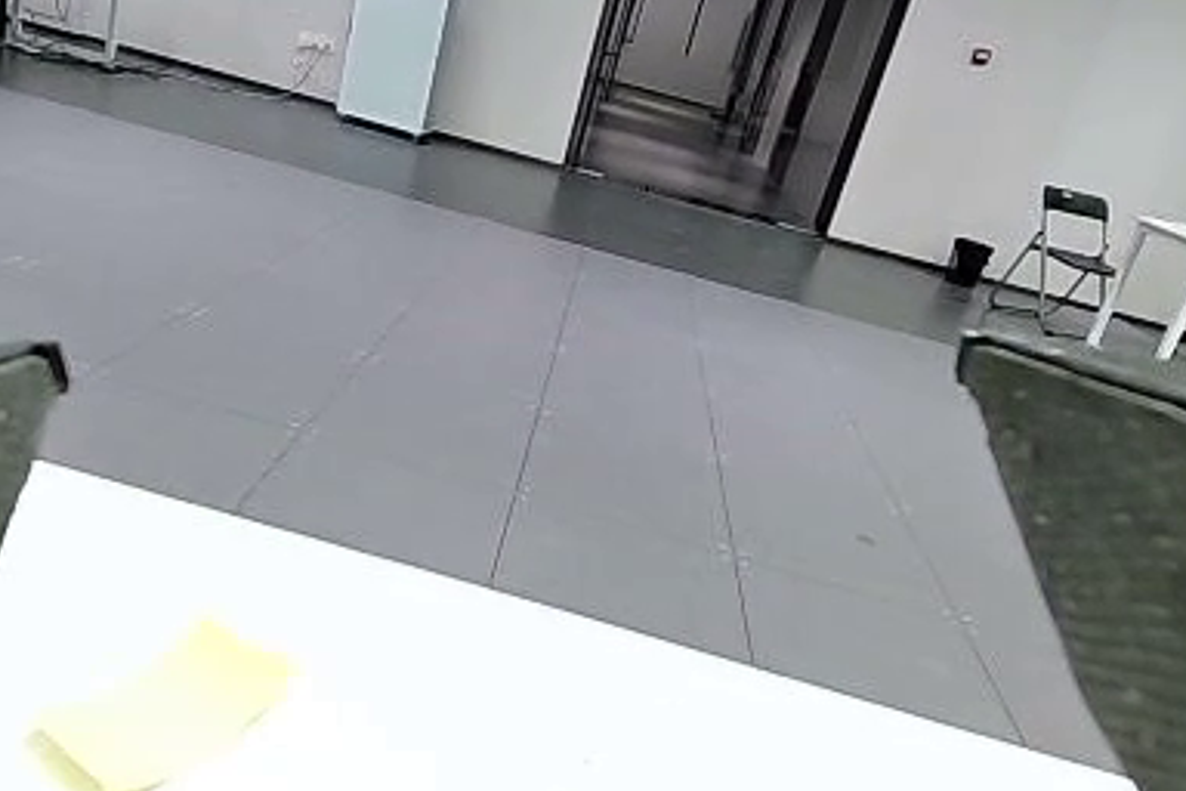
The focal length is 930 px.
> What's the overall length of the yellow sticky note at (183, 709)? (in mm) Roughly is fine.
85 mm
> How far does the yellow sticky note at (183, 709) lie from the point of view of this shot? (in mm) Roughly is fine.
373 mm
